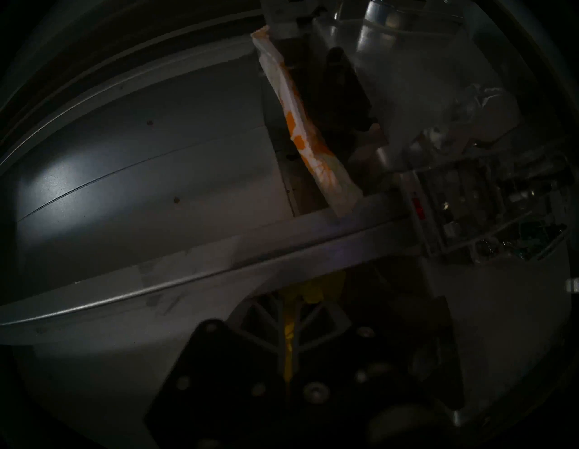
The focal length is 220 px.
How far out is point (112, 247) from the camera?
16.4 cm

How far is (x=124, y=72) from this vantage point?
0.101m

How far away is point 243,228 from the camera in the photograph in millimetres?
169

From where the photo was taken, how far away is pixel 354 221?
0.279 ft

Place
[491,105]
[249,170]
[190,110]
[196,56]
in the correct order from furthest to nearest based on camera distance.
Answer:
[249,170]
[190,110]
[196,56]
[491,105]

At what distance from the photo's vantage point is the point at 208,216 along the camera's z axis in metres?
0.170

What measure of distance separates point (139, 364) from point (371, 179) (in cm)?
20.6

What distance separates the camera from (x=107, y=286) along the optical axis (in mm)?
81

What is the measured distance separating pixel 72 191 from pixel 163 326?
0.193 meters

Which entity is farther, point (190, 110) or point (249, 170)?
point (249, 170)

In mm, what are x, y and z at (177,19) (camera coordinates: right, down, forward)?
(-68, -126, 106)

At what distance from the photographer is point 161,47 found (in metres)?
0.105

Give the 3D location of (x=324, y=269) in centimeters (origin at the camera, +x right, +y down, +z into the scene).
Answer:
(1.4, 1.7, 8.3)

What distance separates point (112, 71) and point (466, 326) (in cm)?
21.9

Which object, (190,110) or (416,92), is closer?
(416,92)

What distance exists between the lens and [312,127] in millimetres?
91

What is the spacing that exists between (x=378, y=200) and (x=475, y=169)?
3.6 centimetres

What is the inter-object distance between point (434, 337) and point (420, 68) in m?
0.119

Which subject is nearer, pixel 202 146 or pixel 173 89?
pixel 173 89

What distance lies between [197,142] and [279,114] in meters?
0.072

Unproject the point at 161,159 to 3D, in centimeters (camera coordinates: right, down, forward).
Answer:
(-10.9, -5.7, 17.7)

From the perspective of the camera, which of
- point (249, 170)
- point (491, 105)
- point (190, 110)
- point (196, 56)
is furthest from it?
point (249, 170)

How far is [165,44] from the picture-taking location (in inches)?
4.14
